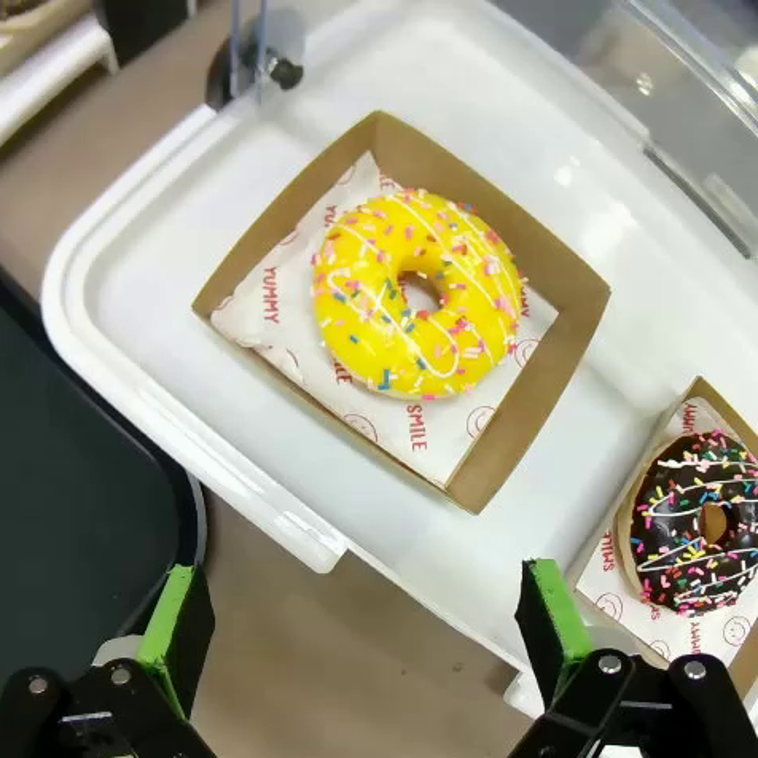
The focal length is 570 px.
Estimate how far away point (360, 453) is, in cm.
25.0
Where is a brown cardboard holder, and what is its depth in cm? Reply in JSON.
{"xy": [406, 155], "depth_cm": 26.0}
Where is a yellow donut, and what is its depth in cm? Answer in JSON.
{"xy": [410, 354], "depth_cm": 22.7}
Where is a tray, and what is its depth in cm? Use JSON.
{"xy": [481, 86], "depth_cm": 30.3}
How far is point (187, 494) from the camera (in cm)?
22.9
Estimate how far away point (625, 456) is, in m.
0.284
